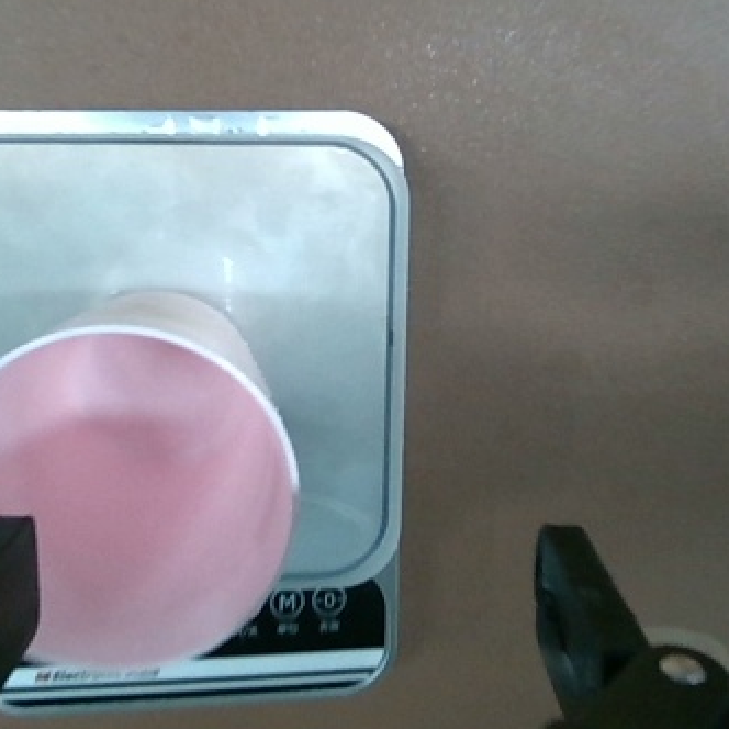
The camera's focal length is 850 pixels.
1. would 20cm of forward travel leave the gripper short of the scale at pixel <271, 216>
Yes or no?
no
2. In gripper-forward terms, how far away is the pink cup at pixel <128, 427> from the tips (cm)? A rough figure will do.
Looks like 9cm.
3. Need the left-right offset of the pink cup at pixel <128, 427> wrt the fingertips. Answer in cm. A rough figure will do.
For the pink cup at pixel <128, 427>: 5cm left.
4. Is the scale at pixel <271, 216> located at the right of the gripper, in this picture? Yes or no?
no
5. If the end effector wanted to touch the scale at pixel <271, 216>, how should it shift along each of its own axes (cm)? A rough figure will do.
The gripper should go 1cm left, 6cm up and 9cm forward.
